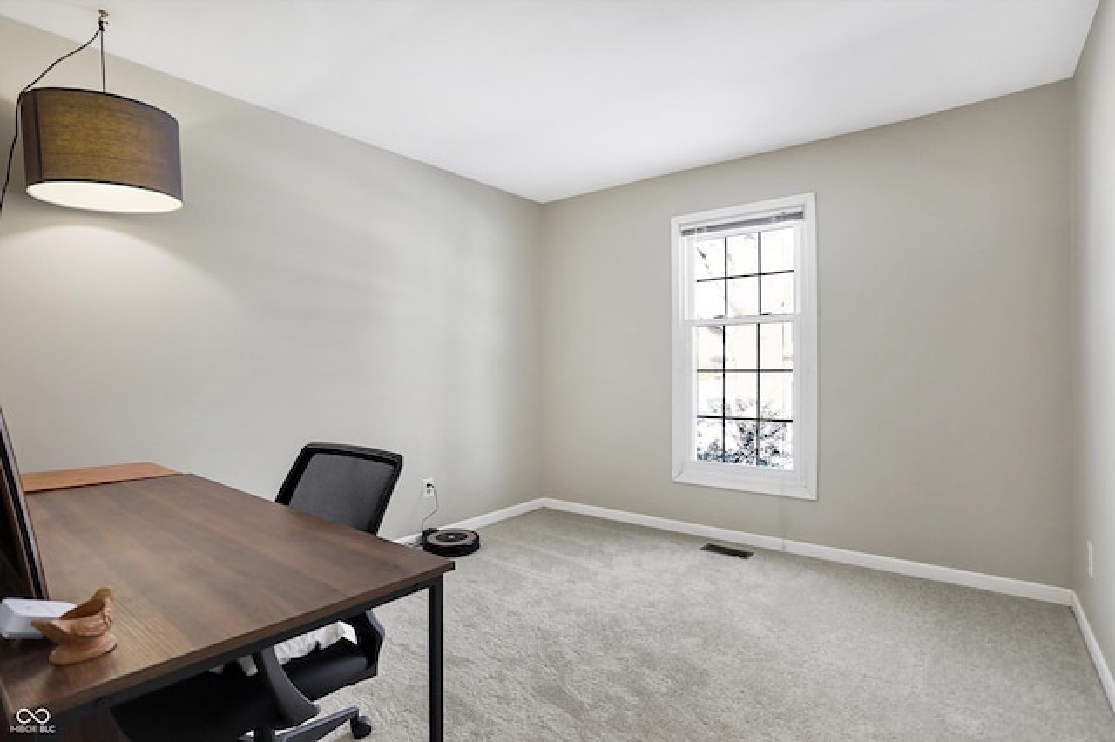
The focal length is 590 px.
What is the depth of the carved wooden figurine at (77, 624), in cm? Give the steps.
Endpoints: (35, 627), (113, 593)
Physical span ≈ 13.1 cm
Span in pixels = √((113 - 35)² + (627 - 593)²) = 85 px
Distance = focal length × physical span / span in pixels = 590 × 13.1 / 85 = 90.9 cm
